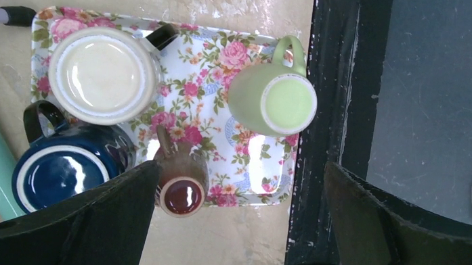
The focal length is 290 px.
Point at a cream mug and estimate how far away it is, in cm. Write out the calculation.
Position in the image: (105, 77)
Endpoints: (112, 28), (115, 123)
Apparent size = √((115 − 112)² + (123 − 28)²) = 95 px
Real size ≈ 7.9 cm
Distance = focal length × real size ÷ apparent size = 290 × 7.9 ÷ 95 = 24.1 cm
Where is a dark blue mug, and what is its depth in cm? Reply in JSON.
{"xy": [72, 159], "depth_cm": 24.2}
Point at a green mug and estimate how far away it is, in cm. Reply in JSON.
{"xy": [271, 90], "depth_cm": 26.4}
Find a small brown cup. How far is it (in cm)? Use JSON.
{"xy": [183, 181], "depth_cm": 26.8}
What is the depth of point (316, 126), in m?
0.39
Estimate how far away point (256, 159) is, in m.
0.38
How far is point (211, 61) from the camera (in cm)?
34.6
